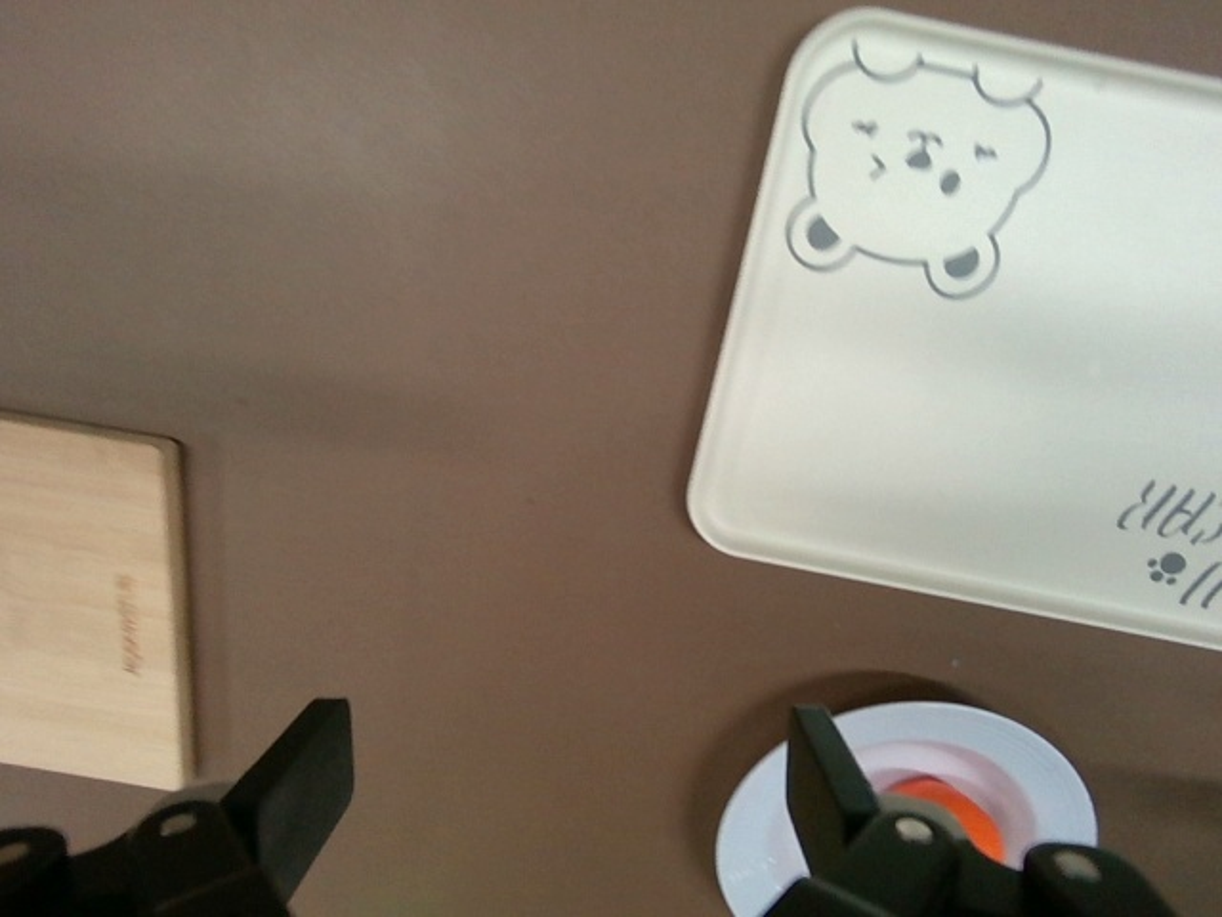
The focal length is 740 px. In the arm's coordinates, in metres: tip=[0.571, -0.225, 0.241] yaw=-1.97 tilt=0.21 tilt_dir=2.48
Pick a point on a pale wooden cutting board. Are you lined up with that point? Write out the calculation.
Pale wooden cutting board: pixel (96, 682)
Going straight down, the gripper lands at: (621, 449)
Error right in the picture: about -0.328 m
Error up in the picture: about -0.145 m
Picture right, in the arm's axes = (cos(yaw), sin(yaw)) = (cos(-1.97), sin(-1.97)) = (-0.389, -0.921)
Picture up, in the arm's axes = (-sin(yaw), cos(yaw)) = (0.921, -0.389)
Move = error right * picture right + error up * picture up = -0.328 * (-0.389, -0.921) + (-0.145) * (0.921, -0.389) = (-0.006, 0.358) m
Goal = tip + move = (0.571, -0.225) + (-0.006, 0.358) = (0.565, 0.133) m
Distance to move = sqrt((-0.006)^2 + 0.358^2) = 0.358 m
Lined up (within 0.02 m)? 0.358 >= 0.02, so no
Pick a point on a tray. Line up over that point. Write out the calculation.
Tray: pixel (969, 381)
Going straight down, the gripper lands at: (621, 449)
Error right in the picture: about 0.179 m
Error up in the picture: about 0.035 m
Picture right, in the arm's axes = (cos(yaw), sin(yaw)) = (cos(-1.97), sin(-1.97)) = (-0.389, -0.921)
Picture up, in the arm's axes = (-sin(yaw), cos(yaw)) = (0.921, -0.389)
Move = error right * picture right + error up * picture up = 0.179 * (-0.389, -0.921) + 0.035 * (0.921, -0.389) = (-0.037, -0.178) m
Goal = tip + move = (0.571, -0.225) + (-0.037, -0.178) = (0.534, -0.403) m
Distance to move = sqrt((-0.037)^2 + (-0.178)^2) = 0.182 m
Already lined up (within 0.02 m)? 0.182 >= 0.02, so no
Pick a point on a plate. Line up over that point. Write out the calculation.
Plate: pixel (999, 763)
Going straight down, the gripper lands at: (621, 449)
Error right in the picture: about 0.215 m
Error up in the picture: about -0.183 m
Picture right, in the arm's axes = (cos(yaw), sin(yaw)) = (cos(-1.97), sin(-1.97)) = (-0.389, -0.921)
Picture up, in the arm's axes = (-sin(yaw), cos(yaw)) = (0.921, -0.389)
Move = error right * picture right + error up * picture up = 0.215 * (-0.389, -0.921) + (-0.183) * (0.921, -0.389) = (-0.252, -0.127) m
Goal = tip + move = (0.571, -0.225) + (-0.252, -0.127) = (0.319, -0.352) m
Distance to move = sqrt((-0.252)^2 + (-0.127)^2) = 0.282 m
Already lined up (within 0.02 m)? 0.282 >= 0.02, so no
